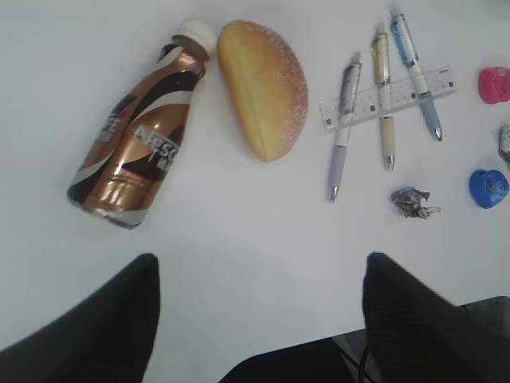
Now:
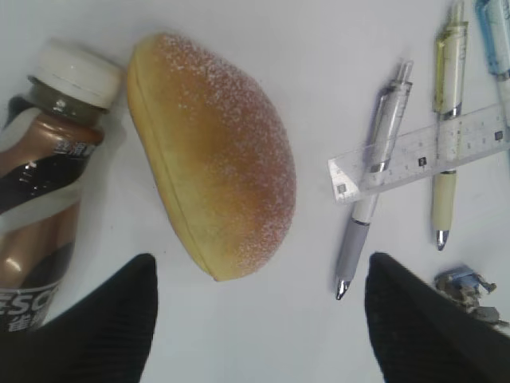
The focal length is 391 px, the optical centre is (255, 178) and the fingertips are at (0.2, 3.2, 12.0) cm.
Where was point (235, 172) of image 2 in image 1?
[281, 76]
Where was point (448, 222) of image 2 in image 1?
[393, 149]
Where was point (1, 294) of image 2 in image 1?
[160, 138]
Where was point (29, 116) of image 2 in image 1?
[178, 49]
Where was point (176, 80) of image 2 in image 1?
[250, 34]
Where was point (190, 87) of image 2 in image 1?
[258, 37]
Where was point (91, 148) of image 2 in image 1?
[201, 74]
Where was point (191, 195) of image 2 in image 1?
[257, 91]
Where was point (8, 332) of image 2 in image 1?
[156, 167]
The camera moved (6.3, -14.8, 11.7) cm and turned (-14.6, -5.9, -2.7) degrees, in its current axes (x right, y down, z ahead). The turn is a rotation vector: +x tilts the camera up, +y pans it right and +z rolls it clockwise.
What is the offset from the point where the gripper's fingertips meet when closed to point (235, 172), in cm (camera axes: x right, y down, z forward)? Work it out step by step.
Match in image 1: (281, 76)
Lens distortion: small
Corrected for the turn = (281, 76) rotated by (14.6, 5.9, 2.7) degrees = (335, -41)
Shift in y = -41 - 172 = -213 px
Pixels from centre = -41 - 178 = -219 px
Depth = (focal length * move down - pixels from centre * move ahead) / shift = (391 * (-14.8) - (-219) * 11.7) / (-213) = (-5786.8 - (-2562.3)) / (-213) = -3224.5 / (-213) = 15.1 cm
Right of the camera = (x - centre x) * depth / focal length = (235 - 255) * 15.1 / 391 = -0.8 cm
Down from the camera = (y - centre y) * depth / focal length = (172 - 178) * 15.1 / 391 = -0.2 cm
Offset = (right, down, depth) - fingertips = (-0.8, -0.2, 15.1) - (0.2, 3.2, 12.0) = (-1.0, -3.4, 3.1) cm
Between the fingers? no
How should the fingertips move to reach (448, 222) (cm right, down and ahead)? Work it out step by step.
Match in image 1: (393, 149)
Lens distortion: small
Corrected for the turn = (393, 149) rotated by (14.6, 5.9, 2.7) degrees = (453, 49)
Shift in y = 49 - 222 = -173 px
Pixels from centre = 49 - 178 = -129 px
Depth = (focal length * move down - pixels from centre * move ahead) / shift = (391 * (-14.8) - (-129) * 11.7) / (-173) = (-5786.8 - (-1509.3)) / (-173) = -4277.5 / (-173) = 24.7 cm
Right of the camera = (x - centre x) * depth / focal length = (448 - 255) * 24.7 / 391 = 12.2 cm
Down from the camera = (y - centre y) * depth / focal length = (222 - 178) * 24.7 / 391 = 2.8 cm
Offset = (right, down, depth) - fingertips = (12.2, 2.8, 24.7) - (0.2, 3.2, 12.0) = (12.0, -0.4, 12.7) cm
Between the fingers? no
